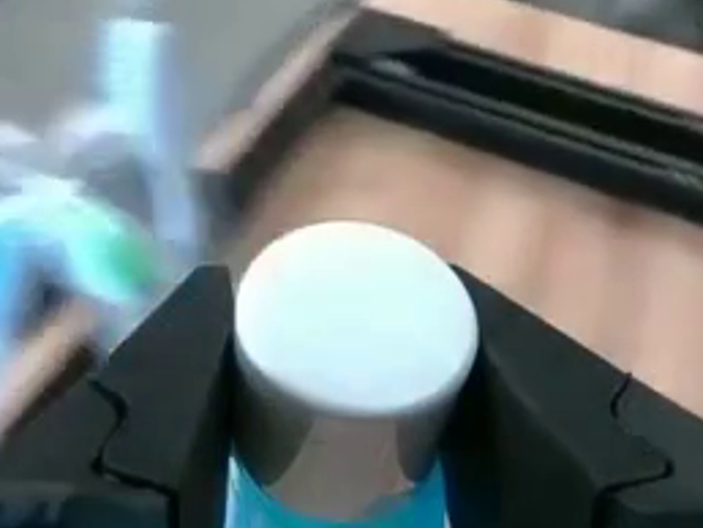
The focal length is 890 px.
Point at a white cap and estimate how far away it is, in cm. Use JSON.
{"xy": [352, 303], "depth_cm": 8.2}
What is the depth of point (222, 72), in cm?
199.1
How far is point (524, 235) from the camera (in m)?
0.428
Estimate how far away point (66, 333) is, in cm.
33.9
